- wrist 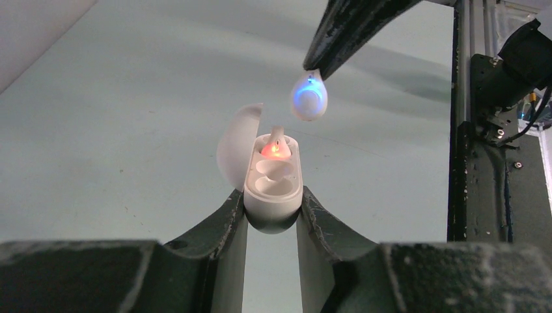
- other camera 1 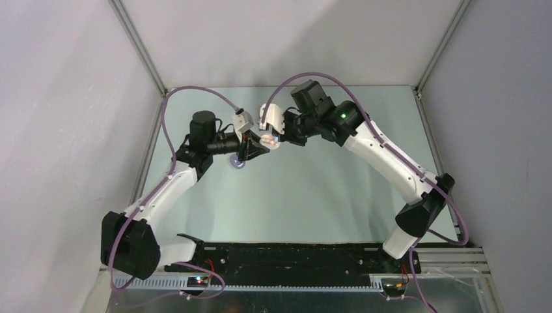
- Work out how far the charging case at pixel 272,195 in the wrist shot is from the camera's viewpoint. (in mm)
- Around 113 millimetres.
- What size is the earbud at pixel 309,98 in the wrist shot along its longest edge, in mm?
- 21 millimetres.
